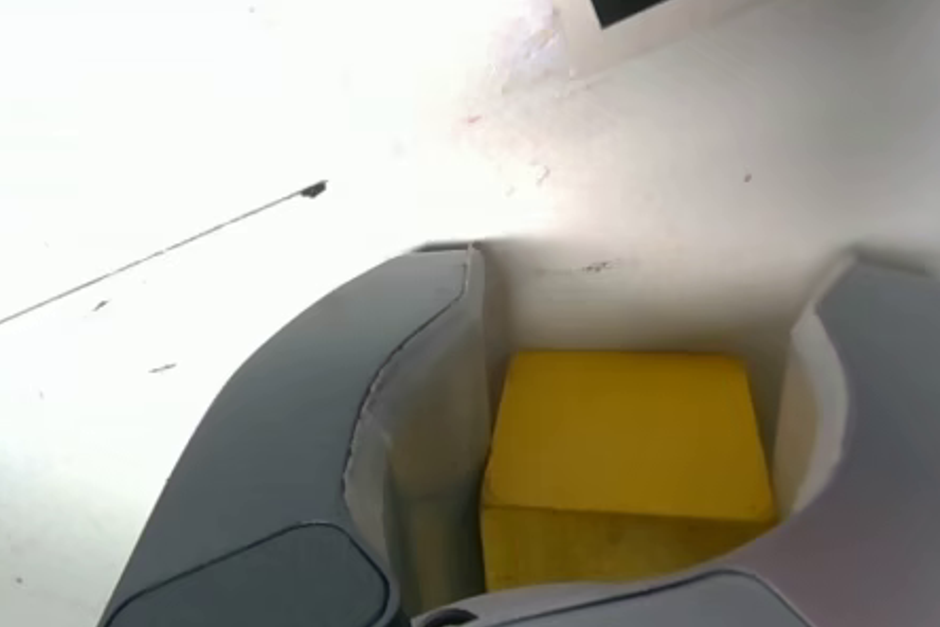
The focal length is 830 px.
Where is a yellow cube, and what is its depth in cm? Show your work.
Pixel: (627, 471)
Opposite edges: (485, 473), (761, 448)
Span in the image = sqrt((761 - 485)^2 + (473 - 448)^2) = 277 px
True span: about 4.0 cm
Depth = focal length * true span / span in the image = 830 * 4.0 / 277 = 12.0 cm
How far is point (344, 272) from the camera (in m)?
0.144
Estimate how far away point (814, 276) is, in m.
0.132
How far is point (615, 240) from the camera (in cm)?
13.4
